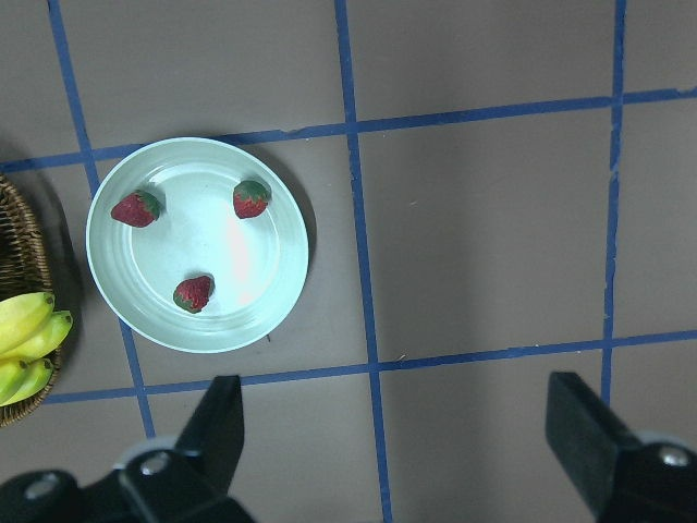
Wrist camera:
Someone mistakenly called the bigger of these two the smaller one. Which did they call smaller, the small red strawberry @ (251, 195) or the plate @ (255, 256)? Format: JSON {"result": "the plate"}
Should I tell someone to clear more table space for the plate @ (255, 256) than for the small red strawberry @ (251, 195)? Format: JSON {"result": "yes"}
